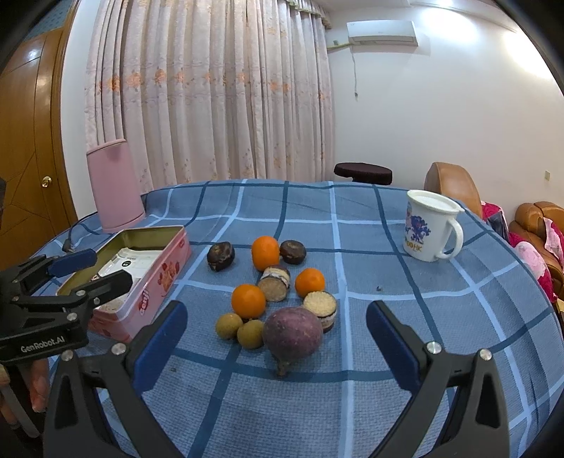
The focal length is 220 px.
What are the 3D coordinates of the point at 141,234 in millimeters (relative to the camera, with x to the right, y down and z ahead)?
(-245, -13, 339)

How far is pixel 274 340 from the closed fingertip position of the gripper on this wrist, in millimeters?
47

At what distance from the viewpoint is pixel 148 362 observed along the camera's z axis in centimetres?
6.3

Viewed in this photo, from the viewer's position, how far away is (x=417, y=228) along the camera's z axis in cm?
28.0

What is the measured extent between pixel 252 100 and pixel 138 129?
889 millimetres

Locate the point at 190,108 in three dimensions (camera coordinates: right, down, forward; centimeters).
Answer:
(-53.8, -84.3, 110.0)

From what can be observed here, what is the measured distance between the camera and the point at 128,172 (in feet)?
1.42

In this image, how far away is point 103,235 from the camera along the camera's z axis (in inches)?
16.78

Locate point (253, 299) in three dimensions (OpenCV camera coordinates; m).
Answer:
(-0.022, 0.058, 0.210)

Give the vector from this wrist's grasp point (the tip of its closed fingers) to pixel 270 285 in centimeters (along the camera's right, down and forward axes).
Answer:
(-0.7, 1.2, 10.4)

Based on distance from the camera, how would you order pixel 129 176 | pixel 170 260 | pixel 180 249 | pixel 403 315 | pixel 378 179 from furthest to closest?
pixel 378 179, pixel 129 176, pixel 180 249, pixel 170 260, pixel 403 315

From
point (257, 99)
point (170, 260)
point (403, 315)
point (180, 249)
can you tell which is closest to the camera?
point (403, 315)

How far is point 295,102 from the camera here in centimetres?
177.9

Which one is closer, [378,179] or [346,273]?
[346,273]

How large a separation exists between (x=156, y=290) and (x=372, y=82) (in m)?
2.75

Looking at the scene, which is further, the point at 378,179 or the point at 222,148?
the point at 378,179

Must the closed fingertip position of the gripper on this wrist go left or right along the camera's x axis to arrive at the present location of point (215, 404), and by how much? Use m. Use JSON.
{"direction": "left", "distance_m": 0.049}

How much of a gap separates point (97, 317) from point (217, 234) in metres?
0.26

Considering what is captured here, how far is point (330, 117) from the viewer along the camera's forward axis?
85.58 inches

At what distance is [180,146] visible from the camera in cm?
112.5

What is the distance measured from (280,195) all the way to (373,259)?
257mm

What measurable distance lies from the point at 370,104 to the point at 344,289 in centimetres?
257.6

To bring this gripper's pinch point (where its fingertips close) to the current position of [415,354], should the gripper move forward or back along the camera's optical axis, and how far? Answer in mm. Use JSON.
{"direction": "back", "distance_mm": 70}

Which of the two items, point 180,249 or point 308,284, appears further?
point 180,249

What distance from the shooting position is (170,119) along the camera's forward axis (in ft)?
3.31

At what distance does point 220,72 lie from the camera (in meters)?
1.10
